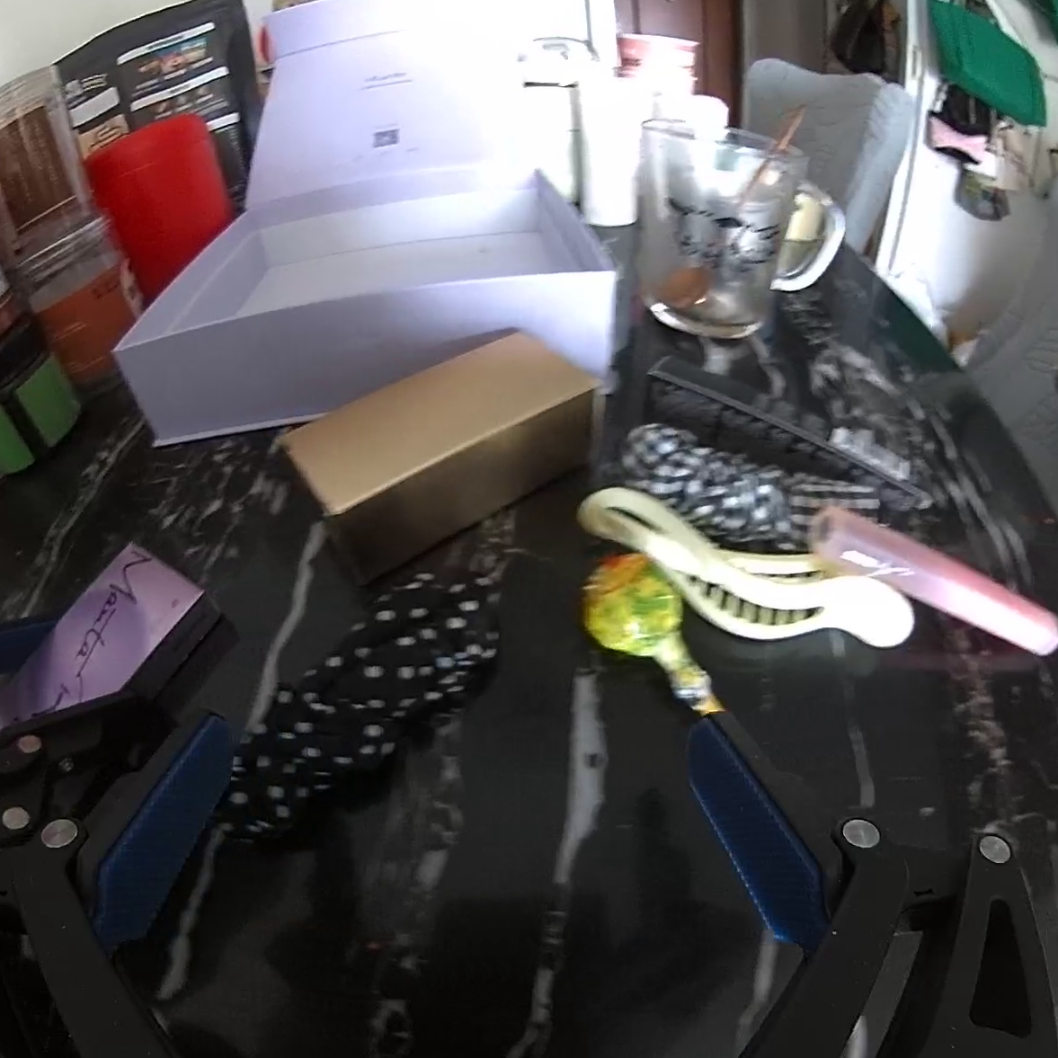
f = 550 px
Query: Tell me the distance between the checked cloth at (724,477) and the cream hair clip at (742,590). (Unit: centimetres) Answer in JSON.
Result: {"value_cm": 3.8}
Query: Determine whether the gold box is narrower than 7.3cm. Answer in JSON.
Result: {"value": true}
Query: Find the distance between the pink tube at (931,581) and the polka-dot cloth at (365,702). (Unit: centimetres) Answer in JSON.
Result: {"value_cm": 17.5}
Query: How far is the gold box at (446,464) from the lollipop at (639,626) in centimetres? Answer in JSON.
Result: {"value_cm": 7.3}
Query: How far is the gold box from where the picture was taken in centimetres? Answer in JSON.
Result: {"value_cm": 16.3}
